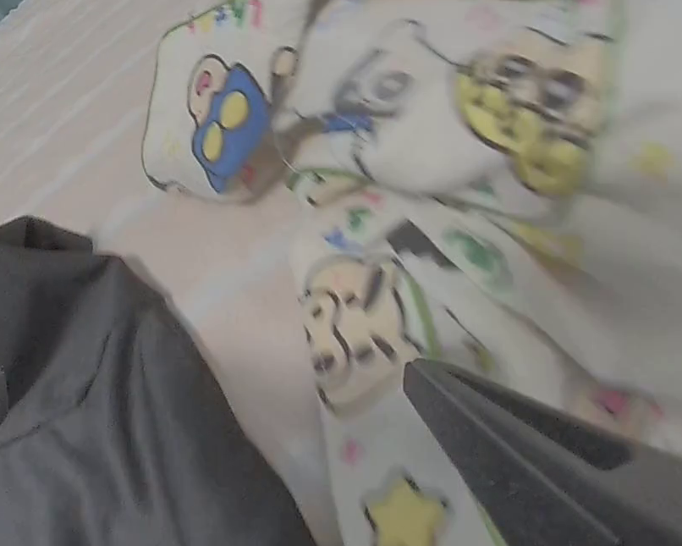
**How much distance separates the camera from pixel [365, 61], in m? Return JSON.**
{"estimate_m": 0.116}

**Where along the depth axis is pixel [79, 424], counting from the camera, in m? Return JSON.**
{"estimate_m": 0.146}

**Looking at this photo, what's the depth of pixel [191, 499], in m? Return JSON.**
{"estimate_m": 0.126}

**What's the distance from my viewpoint to pixel [180, 245], in m? Return JSON.**
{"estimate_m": 0.189}

**What is the depth value of pixel [168, 273], in m? Return JSON.**
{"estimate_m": 0.185}

**Compare the depth of pixel [57, 383] and pixel [422, 192]; which is closer to the camera? Return JSON.**
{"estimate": "pixel [422, 192]"}

